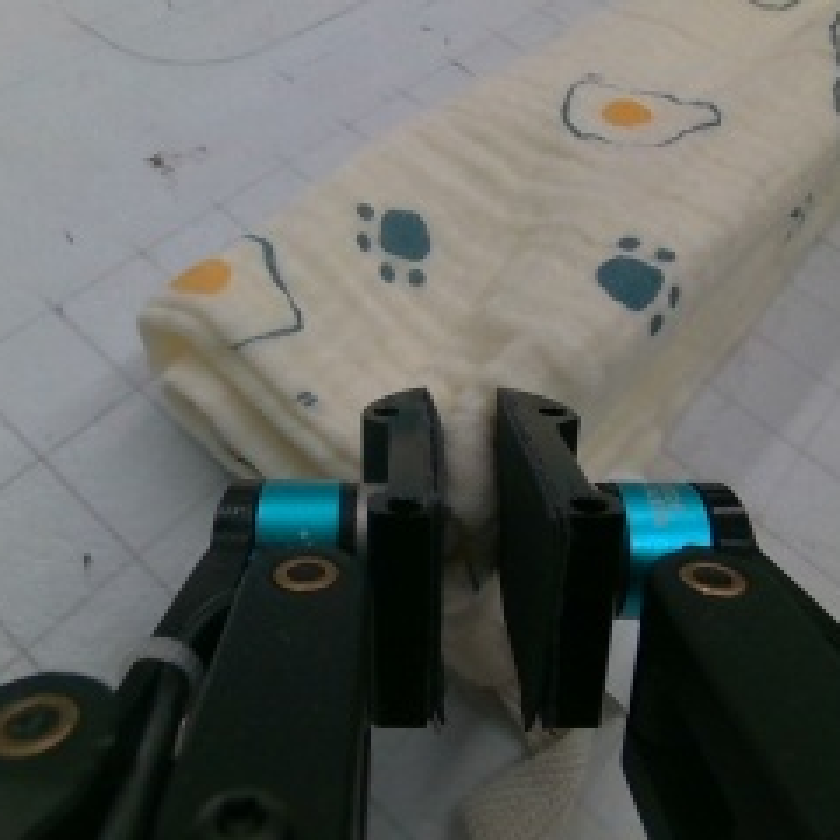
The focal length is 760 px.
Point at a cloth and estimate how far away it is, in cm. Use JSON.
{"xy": [554, 239], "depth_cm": 11.9}
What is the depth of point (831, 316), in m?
0.165
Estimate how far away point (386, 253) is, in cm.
11.5
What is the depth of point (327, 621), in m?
0.064
